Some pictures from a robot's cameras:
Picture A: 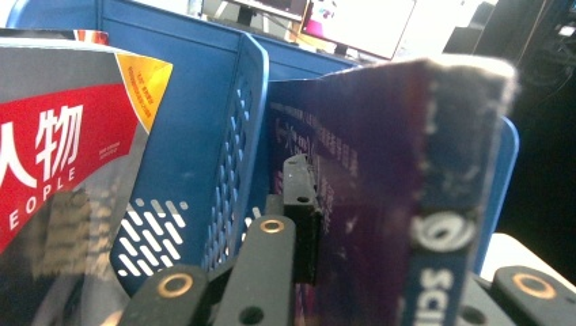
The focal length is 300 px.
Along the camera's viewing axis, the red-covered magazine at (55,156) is 4.5 inches out.
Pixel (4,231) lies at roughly 3.7 inches from the camera.
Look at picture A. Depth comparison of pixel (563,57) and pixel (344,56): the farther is pixel (344,56).
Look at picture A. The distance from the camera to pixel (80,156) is 5.4 inches.
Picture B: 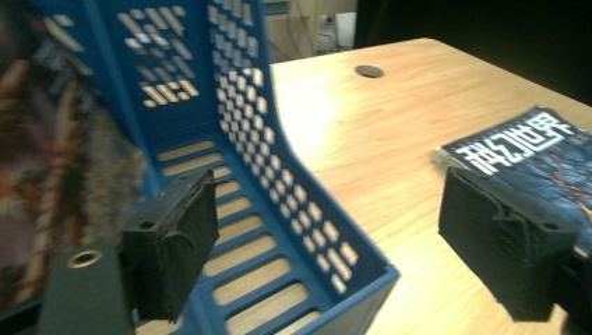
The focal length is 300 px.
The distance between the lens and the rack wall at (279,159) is 8.4 inches.
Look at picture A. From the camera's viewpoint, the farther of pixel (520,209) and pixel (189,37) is pixel (520,209).
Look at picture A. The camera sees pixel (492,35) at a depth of 49.3 inches.
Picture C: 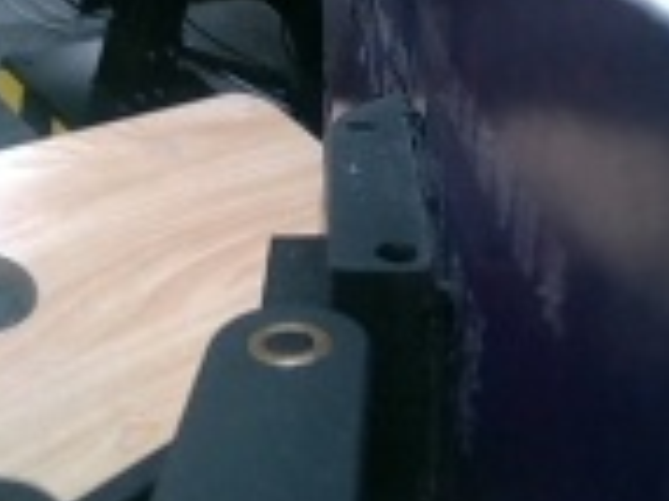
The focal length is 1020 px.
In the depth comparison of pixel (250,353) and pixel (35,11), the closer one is pixel (250,353).
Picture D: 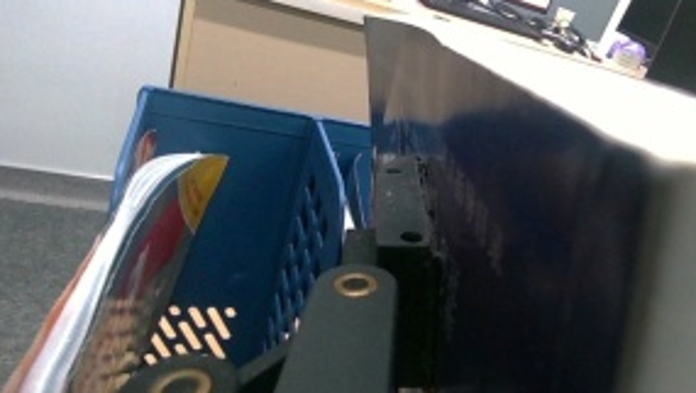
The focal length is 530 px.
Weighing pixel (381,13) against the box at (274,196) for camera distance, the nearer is the box at (274,196).
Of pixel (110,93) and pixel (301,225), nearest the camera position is pixel (301,225).
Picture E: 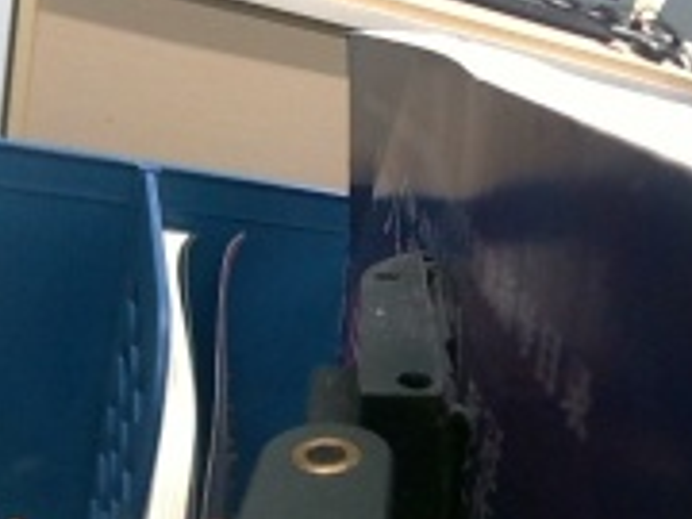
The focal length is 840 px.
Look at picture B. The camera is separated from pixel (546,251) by 2.4 inches.
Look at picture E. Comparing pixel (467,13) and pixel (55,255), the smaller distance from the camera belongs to pixel (55,255).
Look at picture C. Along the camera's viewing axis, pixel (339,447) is 2.7 inches out.
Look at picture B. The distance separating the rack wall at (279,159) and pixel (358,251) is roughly 3.4 inches.
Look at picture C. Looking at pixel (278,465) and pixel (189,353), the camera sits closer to pixel (278,465).
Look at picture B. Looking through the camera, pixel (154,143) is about 12.5 inches away.
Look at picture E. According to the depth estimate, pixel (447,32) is 58.6 inches from the camera.
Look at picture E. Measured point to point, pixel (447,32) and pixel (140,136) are 22.5 inches apart.
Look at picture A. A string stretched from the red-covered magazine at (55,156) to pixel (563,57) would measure 67.9 inches.
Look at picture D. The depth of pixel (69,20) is 51.3 inches.
